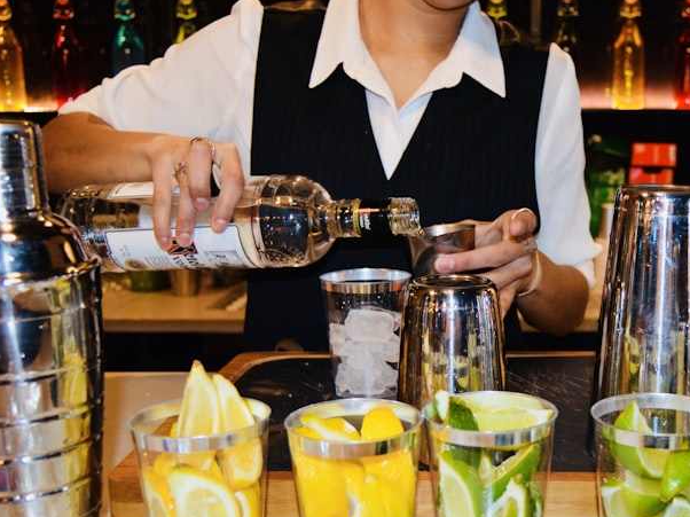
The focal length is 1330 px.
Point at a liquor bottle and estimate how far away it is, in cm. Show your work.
Location: (250, 230)
Endpoints: (61, 213), (418, 220)
Apparent size = sqrt((418 - 61)^2 + (220 - 213)^2) = 357 px
Real size ≈ 31.8 cm
Distance from the camera = focal length * real size / apparent size = 1330 * 31.8 / 357 = 118.5 cm
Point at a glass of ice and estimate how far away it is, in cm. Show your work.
Location: (365, 329)
Endpoints: (363, 268), (365, 396)
Apparent size = sqrt((365 - 363)^2 + (396 - 268)^2) = 128 px
Real size ≈ 11.3 cm
Distance from the camera = focal length * real size / apparent size = 1330 * 11.3 / 128 = 117.4 cm
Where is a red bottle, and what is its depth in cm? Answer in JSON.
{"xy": [689, 55], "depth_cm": 250.2}
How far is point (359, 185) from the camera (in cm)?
152.1
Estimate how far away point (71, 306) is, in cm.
88.0
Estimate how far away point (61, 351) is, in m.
0.880
